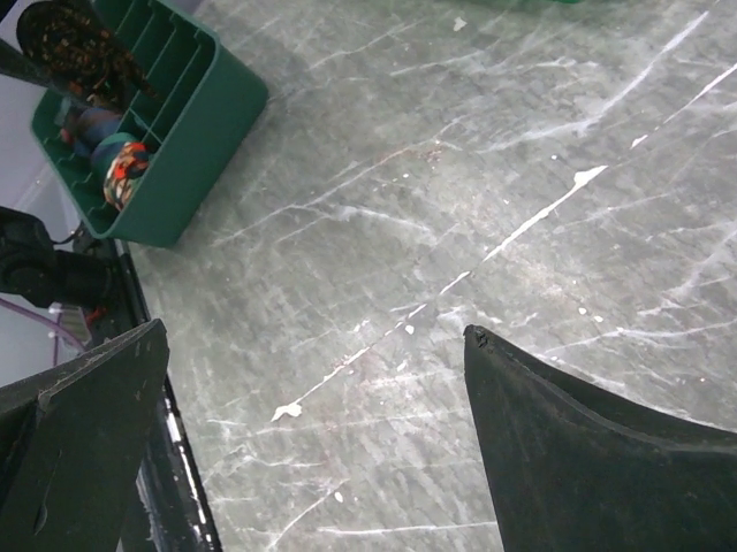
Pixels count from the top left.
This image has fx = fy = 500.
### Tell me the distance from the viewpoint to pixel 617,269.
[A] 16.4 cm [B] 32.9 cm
[B]

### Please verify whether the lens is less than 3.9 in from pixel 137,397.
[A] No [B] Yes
[A]

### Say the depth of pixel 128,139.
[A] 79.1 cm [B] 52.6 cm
[B]

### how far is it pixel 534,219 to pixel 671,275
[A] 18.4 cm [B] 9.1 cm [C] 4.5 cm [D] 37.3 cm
[B]

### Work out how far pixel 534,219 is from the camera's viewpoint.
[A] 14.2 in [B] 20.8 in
[A]

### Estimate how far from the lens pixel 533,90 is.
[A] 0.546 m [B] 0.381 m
[B]

